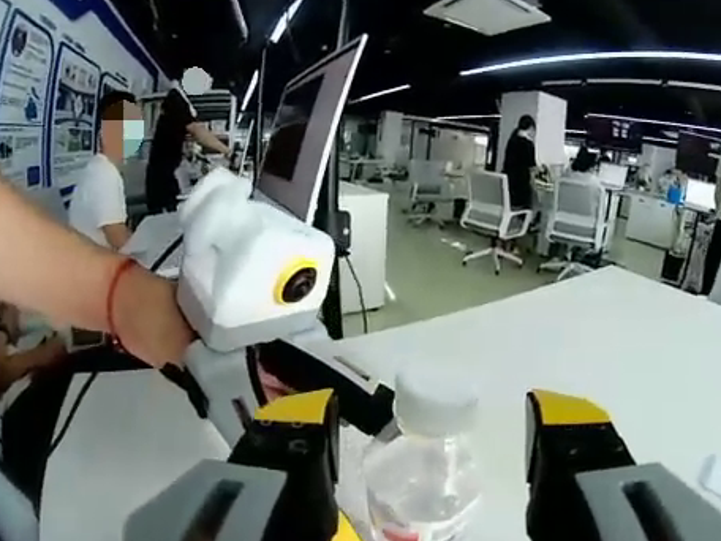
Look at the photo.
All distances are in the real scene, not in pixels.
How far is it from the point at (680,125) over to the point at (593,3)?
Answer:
301.9 centimeters.
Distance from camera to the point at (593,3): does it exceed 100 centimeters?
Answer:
Yep.
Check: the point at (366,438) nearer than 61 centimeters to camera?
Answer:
Yep.
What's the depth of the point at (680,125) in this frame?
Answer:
293.5 centimeters.
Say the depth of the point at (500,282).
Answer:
255.7 centimeters.
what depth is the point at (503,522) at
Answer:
18.5 centimeters.
